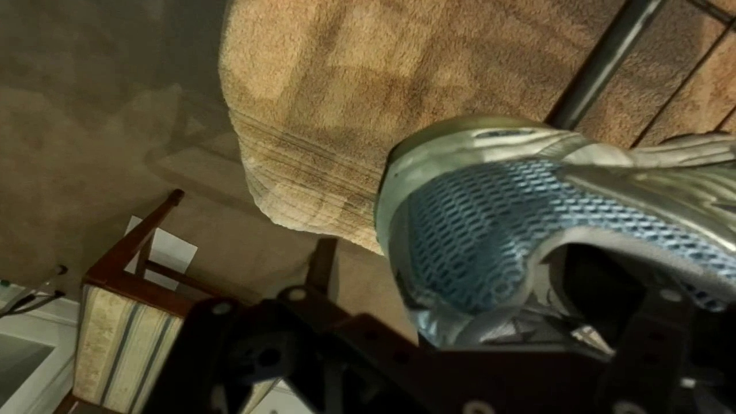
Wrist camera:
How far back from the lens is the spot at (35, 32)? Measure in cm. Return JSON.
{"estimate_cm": 106.9}
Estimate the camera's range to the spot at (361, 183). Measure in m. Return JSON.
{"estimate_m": 0.375}
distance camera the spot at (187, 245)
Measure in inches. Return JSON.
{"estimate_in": 53.6}
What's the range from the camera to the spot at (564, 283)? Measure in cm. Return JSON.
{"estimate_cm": 15.5}
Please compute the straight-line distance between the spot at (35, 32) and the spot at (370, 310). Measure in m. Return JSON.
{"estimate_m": 1.238}
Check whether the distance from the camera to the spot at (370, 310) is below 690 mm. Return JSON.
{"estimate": false}
